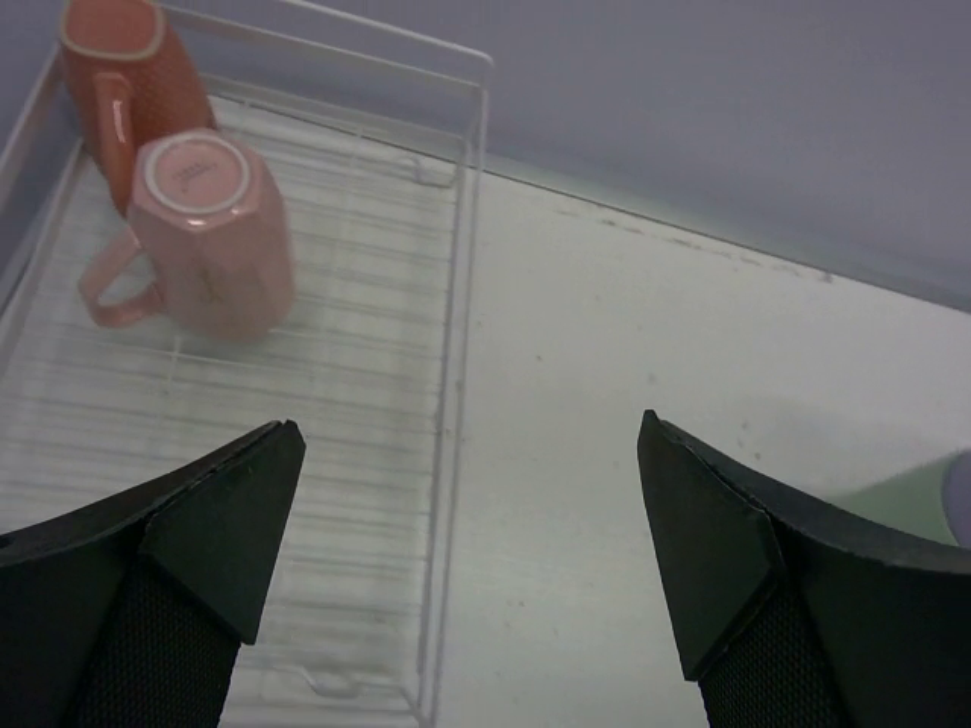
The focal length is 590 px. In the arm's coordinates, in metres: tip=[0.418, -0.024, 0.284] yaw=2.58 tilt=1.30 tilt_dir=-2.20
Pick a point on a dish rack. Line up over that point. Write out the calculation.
Dish rack: pixel (369, 140)
Going straight down, the gripper lands at: (382, 580)
Offset right in the image ~ -0.041 m
Offset up in the image ~ 0.356 m
Image right, in the arm's axes = (cos(yaw), sin(yaw)) = (cos(2.58), sin(2.58)) = (-0.846, 0.533)
Image up, in the arm's axes = (-sin(yaw), cos(yaw)) = (-0.533, -0.846)
Move = offset right * image right + offset up * image up = -0.041 * (-0.846, 0.533) + 0.356 * (-0.533, -0.846) = (-0.155, -0.323) m
Goal = tip + move = (0.418, -0.024) + (-0.155, -0.323) = (0.263, -0.347) m
Distance to move = sqrt((-0.155)**2 + (-0.323)**2) = 0.358 m
Lined up before the move (within 0.02 m)? 0.358 >= 0.02, so no
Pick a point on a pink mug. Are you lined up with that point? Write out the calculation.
Pink mug: pixel (207, 213)
Going straight down, the gripper lands at: (382, 580)
Offset right in the image ~ -0.106 m
Offset up in the image ~ 0.146 m
Image right, in the arm's axes = (cos(yaw), sin(yaw)) = (cos(2.58), sin(2.58)) = (-0.846, 0.533)
Image up, in the arm's axes = (-sin(yaw), cos(yaw)) = (-0.533, -0.846)
Move = offset right * image right + offset up * image up = -0.106 * (-0.846, 0.533) + 0.146 * (-0.533, -0.846) = (0.012, -0.180) m
Goal = tip + move = (0.418, -0.024) + (0.012, -0.180) = (0.430, -0.204) m
Distance to move = sqrt(0.012**2 + (-0.180)**2) = 0.180 m
Lined up (within 0.02 m)? 0.180 >= 0.02, so no
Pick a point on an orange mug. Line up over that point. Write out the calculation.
Orange mug: pixel (137, 90)
Going straight down, the gripper lands at: (382, 580)
Offset right in the image ~ -0.162 m
Offset up in the image ~ 0.236 m
Image right, in the arm's axes = (cos(yaw), sin(yaw)) = (cos(2.58), sin(2.58)) = (-0.846, 0.533)
Image up, in the arm's axes = (-sin(yaw), cos(yaw)) = (-0.533, -0.846)
Move = offset right * image right + offset up * image up = -0.162 * (-0.846, 0.533) + 0.236 * (-0.533, -0.846) = (0.011, -0.286) m
Goal = tip + move = (0.418, -0.024) + (0.011, -0.286) = (0.429, -0.310) m
Distance to move = sqrt(0.011**2 + (-0.286)**2) = 0.286 m
Lined up before the move (within 0.02 m)? 0.286 >= 0.02, so no
